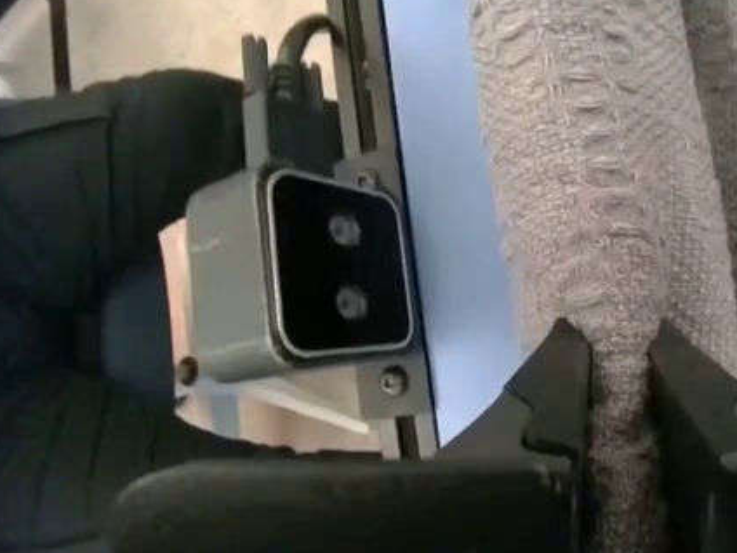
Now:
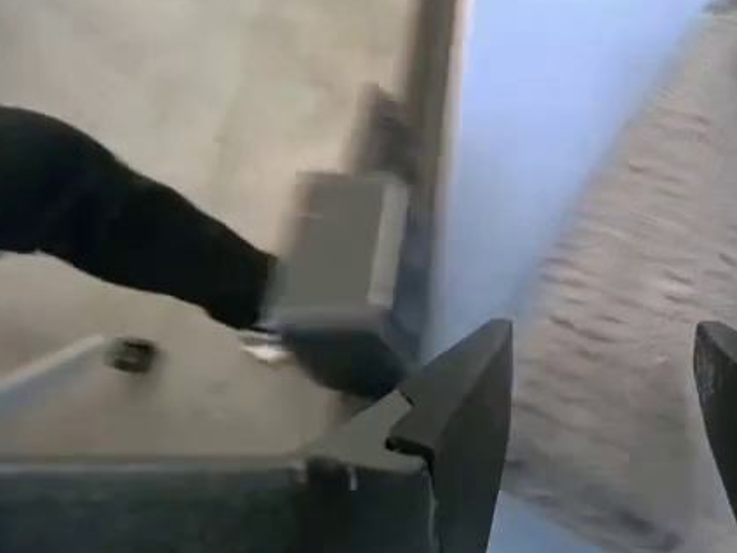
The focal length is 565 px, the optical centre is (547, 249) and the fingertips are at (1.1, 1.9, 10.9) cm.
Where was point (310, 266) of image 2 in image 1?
[217, 304]
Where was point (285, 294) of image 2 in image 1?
[210, 336]
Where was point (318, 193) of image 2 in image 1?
[203, 218]
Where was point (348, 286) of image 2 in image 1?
[250, 320]
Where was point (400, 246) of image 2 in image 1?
[278, 264]
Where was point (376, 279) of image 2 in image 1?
[264, 319]
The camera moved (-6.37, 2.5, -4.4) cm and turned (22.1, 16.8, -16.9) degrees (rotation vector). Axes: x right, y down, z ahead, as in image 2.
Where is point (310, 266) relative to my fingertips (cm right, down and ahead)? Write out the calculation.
Same point in image 1: (217, 304)
Lens distortion: small
Without the rotation = (217, 304) rotated by (-22.1, -16.8, 16.9) degrees = (-155, 418)
Parallax in x = -155 − 310 = -465 px
Pixels from centre = -155 − 547 = -702 px
Depth = (focal length × move right − pixels from centre × move ahead) / parallax = (565 × (-6.37) − (-702) × (-4.4)) / (-465) = (-3599.05 − 3088.8) / (-465) = -6687.85 / (-465) = 14.4 cm
Right of the camera = (x − centre x) × depth / focal length = (310 − 547) × 14.4 / 565 = -6.0 cm
Down from the camera = (y − centre y) × depth / focal length = (266 − 249) × 14.4 / 565 = 0.4 cm
From the fingertips = (right, down, depth) − fingertips = (-6.0, 0.4, 14.4) − (1.1, 1.9, 10.9) = (-7.1, -1.5, 3.5) cm
Would closing now pinch that exact spot? no
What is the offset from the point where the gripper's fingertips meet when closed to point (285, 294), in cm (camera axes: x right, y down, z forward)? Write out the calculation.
Same point in image 1: (210, 336)
Lens distortion: small
Without the rotation = (210, 336) rotated by (-22.1, -16.8, 16.9) degrees = (-201, 462)
Parallax in x = -201 − 285 = -486 px
Pixels from centre = -201 − 547 = -748 px
Depth = (focal length × move right − pixels from centre × move ahead) / parallax = (565 × (-6.37) − (-748) × (-4.4)) / (-486) = (-3599.05 − 3291.2) / (-486) = -6890.25 / (-486) = 14.2 cm
Right of the camera = (x − centre x) × depth / focal length = (285 − 547) × 14.2 / 565 = -6.6 cm
Down from the camera = (y − centre y) × depth / focal length = (294 − 249) × 14.2 / 565 = 1.1 cm
From the fingertips = (right, down, depth) − fingertips = (-6.6, 1.1, 14.2) − (1.1, 1.9, 10.9) = (-7.7, -0.8, 3.3) cm
Would closing now pinch that exact spot? no
